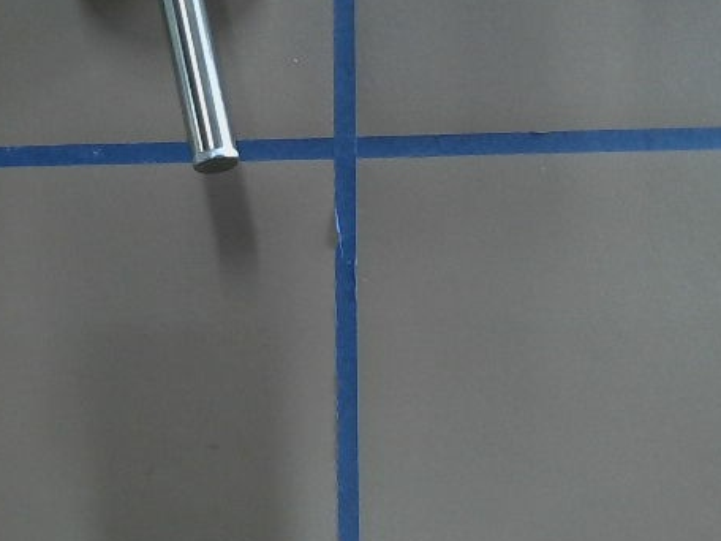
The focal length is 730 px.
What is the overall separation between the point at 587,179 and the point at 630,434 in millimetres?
116

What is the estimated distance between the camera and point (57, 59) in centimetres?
34.2

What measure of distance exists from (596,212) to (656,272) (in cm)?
3.8

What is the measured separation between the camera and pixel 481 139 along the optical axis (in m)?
0.340

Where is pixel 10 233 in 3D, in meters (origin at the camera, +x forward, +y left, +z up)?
(0.338, 0.167, 0.018)

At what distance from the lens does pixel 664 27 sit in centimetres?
34.2

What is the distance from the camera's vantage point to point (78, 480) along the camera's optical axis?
0.333 m

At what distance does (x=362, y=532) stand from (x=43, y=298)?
18.5 cm

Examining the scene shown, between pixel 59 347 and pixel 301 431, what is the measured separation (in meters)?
0.121

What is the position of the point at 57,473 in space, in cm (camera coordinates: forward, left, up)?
(33.4, 14.2, -9.6)

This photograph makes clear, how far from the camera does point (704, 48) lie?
34.1cm

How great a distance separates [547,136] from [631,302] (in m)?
0.084

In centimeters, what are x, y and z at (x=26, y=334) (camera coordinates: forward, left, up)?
(33.6, 15.8, -3.0)

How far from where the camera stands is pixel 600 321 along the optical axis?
13.24 inches

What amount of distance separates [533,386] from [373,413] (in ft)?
0.239

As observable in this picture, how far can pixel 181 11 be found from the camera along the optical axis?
0.961 feet

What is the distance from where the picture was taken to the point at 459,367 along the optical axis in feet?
1.101

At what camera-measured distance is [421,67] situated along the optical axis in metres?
0.341
